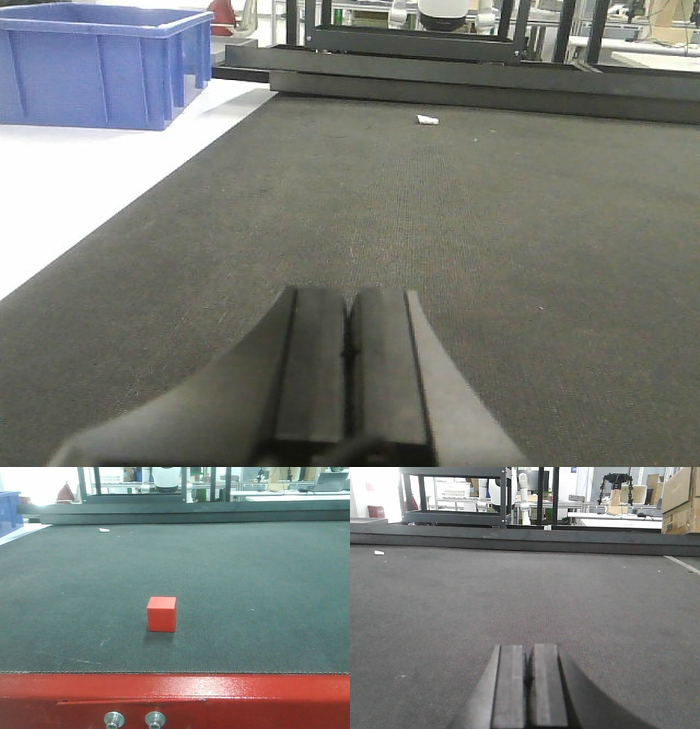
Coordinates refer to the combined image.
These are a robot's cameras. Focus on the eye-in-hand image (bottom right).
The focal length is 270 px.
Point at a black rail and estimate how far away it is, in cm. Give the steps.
Location: (514, 534)
Edges: (524, 551), (525, 530)
Size in pixels = √((525 - 524)² + (551 - 530)²) = 21 px
Real size ≈ 7.6 cm
Depth = focal length × real size / size in pixels = 270 × 7.6 / 21 = 97.7 cm
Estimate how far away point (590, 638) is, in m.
0.435
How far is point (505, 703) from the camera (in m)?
0.081
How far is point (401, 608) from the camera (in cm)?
53.0
